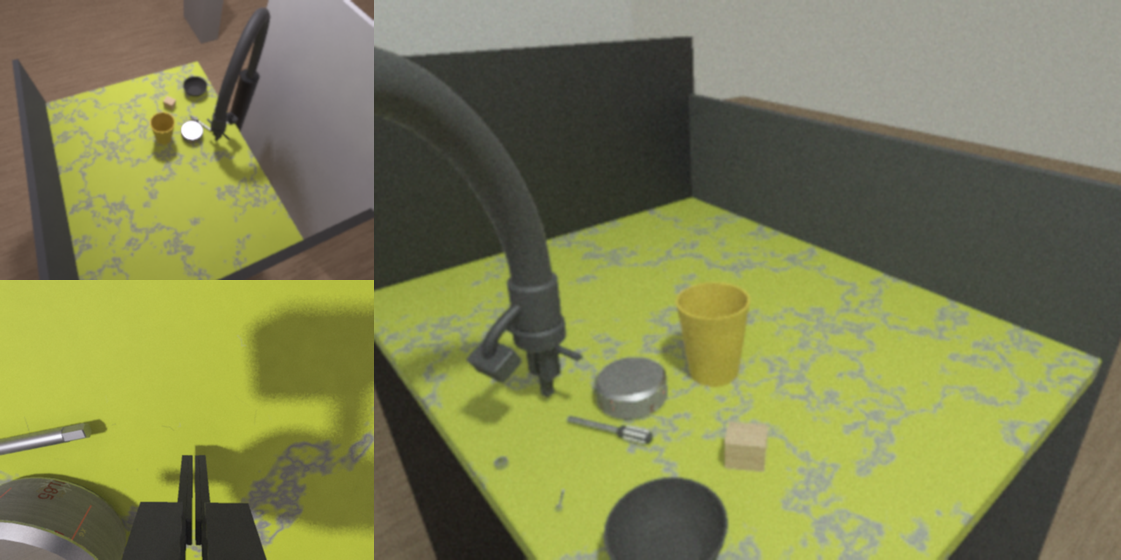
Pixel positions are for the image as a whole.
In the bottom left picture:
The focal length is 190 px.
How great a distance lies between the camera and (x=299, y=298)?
0.245 ft

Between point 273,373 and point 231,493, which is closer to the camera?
point 273,373

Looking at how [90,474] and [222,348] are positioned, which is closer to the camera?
[222,348]

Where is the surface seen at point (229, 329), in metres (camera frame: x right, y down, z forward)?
(0.018, -0.037, 0.079)

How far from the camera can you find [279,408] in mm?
92

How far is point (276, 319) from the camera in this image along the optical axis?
0.077 metres

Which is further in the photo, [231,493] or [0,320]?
[231,493]

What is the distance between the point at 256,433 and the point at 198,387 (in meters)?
0.038

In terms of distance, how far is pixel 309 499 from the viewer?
0.378 feet

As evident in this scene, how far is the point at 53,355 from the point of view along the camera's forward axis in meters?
0.082

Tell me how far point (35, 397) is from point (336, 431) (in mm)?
148

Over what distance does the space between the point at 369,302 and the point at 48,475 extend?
17.1 centimetres

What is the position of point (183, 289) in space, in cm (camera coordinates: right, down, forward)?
(-0.1, -5.0, 7.3)

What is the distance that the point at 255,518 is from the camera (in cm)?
12.1

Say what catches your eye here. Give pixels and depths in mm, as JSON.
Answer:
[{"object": "can", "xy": [57, 522], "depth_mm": 84}]

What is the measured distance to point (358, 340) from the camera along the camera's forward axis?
0.081m

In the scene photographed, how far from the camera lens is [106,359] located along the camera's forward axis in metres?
0.083

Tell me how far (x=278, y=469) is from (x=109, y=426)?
0.093m
